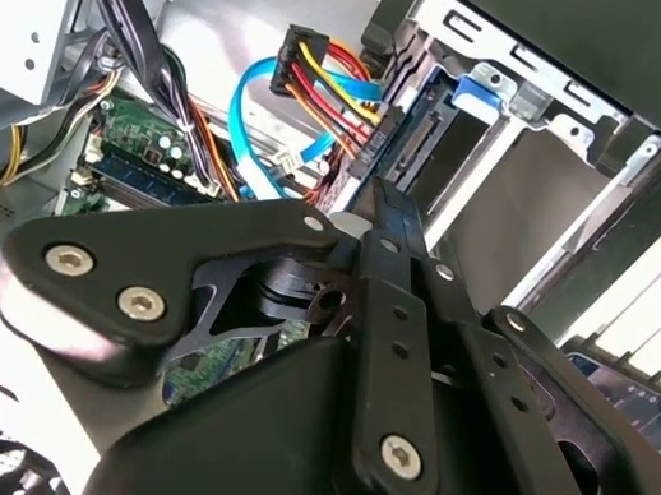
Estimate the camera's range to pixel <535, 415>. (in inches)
3.2 in

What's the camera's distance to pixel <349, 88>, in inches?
8.4 in

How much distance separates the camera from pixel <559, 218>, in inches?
8.8 in

